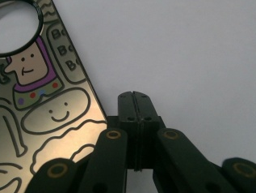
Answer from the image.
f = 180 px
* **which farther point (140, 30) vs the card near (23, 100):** Point (140, 30).
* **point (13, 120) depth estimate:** 10.7 cm.
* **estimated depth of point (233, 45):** 14.1 cm.
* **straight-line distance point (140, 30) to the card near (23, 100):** 10.1 cm.
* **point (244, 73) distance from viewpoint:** 13.4 cm.
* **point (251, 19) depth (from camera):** 14.9 cm.
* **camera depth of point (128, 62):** 13.3 cm.
